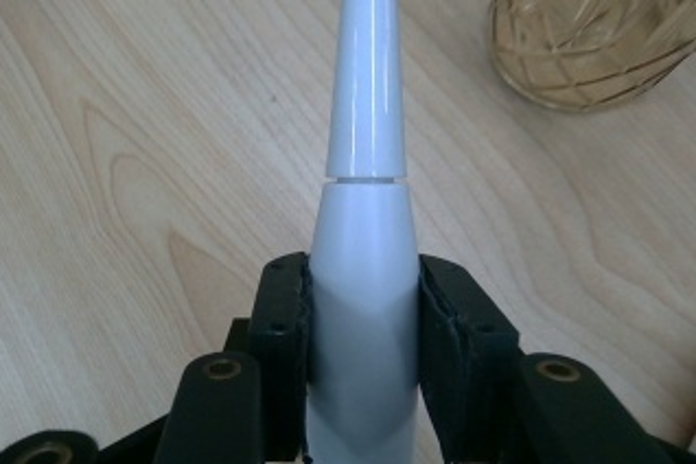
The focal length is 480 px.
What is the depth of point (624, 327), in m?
0.163
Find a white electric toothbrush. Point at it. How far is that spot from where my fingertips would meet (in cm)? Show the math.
Where the fingertips would meet: pixel (356, 290), depth ≈ 11.2 cm
White electric toothbrush: pixel (362, 257), depth ≈ 9.0 cm
Forward = object depth − fingertip depth = 9.0 − 11.2 = -2.2 cm
Right of the fingertips ≈ -0.1 cm
Down from the fingertips ≈ -0.8 cm
Distance = √(forward² + right² + down²) = √((-2.2)² + (-0.1)² + (-0.8)²) = 2.3 cm
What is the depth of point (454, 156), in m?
0.181
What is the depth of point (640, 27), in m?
0.139
